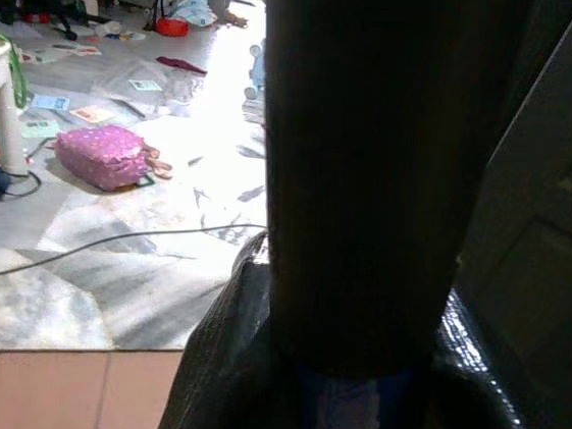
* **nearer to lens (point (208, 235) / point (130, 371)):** Point (130, 371).
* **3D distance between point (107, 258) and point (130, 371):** 359mm.
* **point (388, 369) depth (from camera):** 60mm.
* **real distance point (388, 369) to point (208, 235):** 1293mm.
